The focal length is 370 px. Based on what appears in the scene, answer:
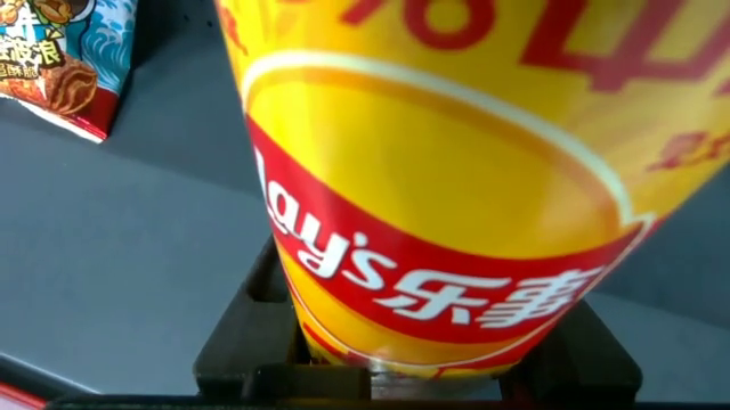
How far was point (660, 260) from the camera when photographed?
0.25m

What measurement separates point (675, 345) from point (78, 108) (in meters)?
0.41

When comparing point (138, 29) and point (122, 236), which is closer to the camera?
point (122, 236)

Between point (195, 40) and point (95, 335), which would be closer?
point (95, 335)

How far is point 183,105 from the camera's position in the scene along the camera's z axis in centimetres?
30.2

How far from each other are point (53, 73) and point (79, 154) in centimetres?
5.6

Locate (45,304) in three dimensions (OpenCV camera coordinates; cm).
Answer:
(-17.2, 5.2, 20.0)

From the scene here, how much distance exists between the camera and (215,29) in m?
0.35

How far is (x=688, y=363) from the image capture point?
209mm

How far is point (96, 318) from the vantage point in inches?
7.78

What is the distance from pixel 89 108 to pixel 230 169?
11.5 cm

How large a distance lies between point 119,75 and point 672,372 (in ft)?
1.38

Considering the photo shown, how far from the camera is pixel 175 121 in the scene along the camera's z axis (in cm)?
29.1

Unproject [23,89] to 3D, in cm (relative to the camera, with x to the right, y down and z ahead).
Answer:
(-23.2, -8.0, 25.3)

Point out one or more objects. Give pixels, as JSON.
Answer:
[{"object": "can", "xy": [445, 205]}]

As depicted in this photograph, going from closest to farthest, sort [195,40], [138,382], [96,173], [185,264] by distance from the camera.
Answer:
[138,382], [185,264], [96,173], [195,40]

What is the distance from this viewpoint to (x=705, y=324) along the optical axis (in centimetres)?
22.4

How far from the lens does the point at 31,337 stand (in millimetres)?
190
